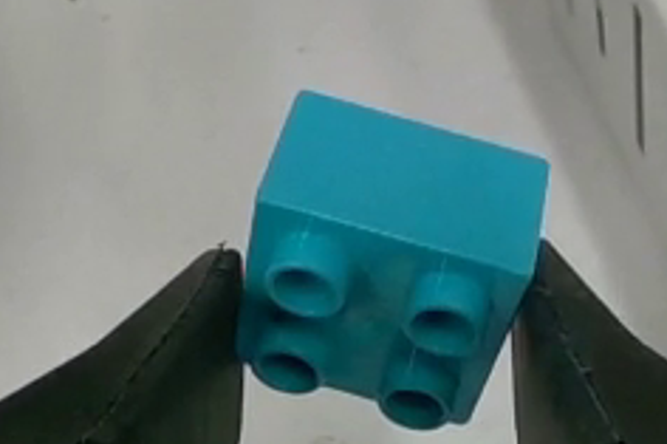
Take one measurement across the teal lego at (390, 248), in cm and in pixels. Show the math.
Physical size ~ 3.4 cm
Edge pixels: (349, 391), (427, 125)
Size in the image = sqrt((427 - 349)**2 + (391 - 125)**2) = 277 px
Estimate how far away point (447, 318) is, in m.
0.128
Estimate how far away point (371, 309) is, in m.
0.129
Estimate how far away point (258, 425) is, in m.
0.378
